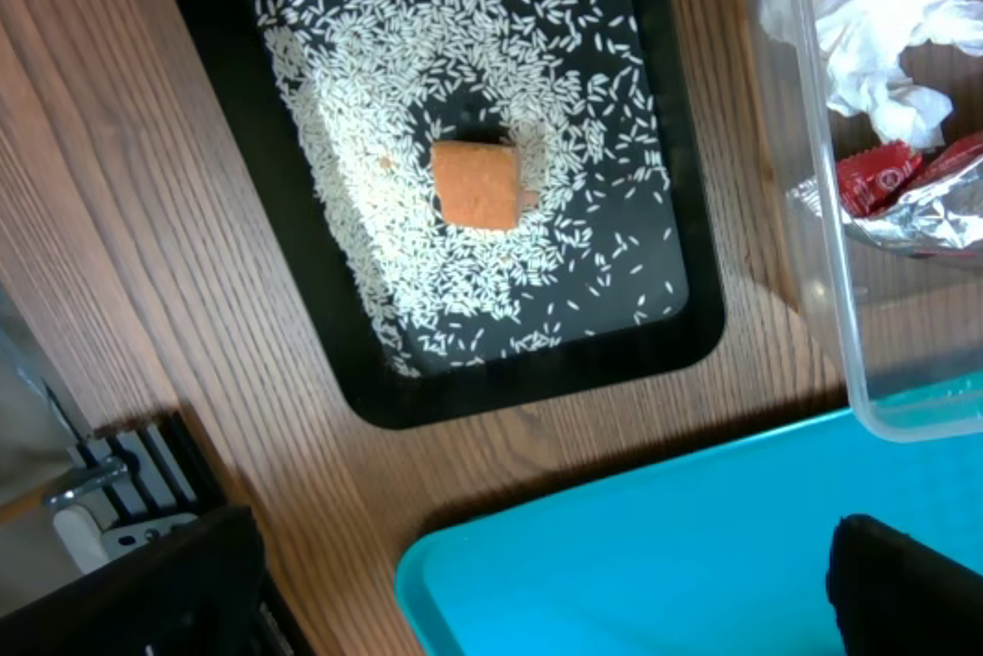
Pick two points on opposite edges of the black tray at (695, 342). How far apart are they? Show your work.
Actual size: about 19.5 cm
Edges: (266, 214), (693, 136)
Apparent size = sqrt((693 - 266)^2 + (214 - 136)^2) = 434 px
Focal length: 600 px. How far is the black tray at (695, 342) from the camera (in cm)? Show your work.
Distance from the camera = focal length * actual size / apparent size = 600 * 19.5 / 434 = 27.0 cm
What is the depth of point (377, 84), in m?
0.28
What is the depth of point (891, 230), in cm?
25.6
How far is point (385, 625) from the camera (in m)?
0.40
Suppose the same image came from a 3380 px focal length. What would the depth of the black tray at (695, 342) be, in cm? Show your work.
Distance from the camera = focal length * actual size / apparent size = 3380 * 19.5 / 434 = 151.9 cm
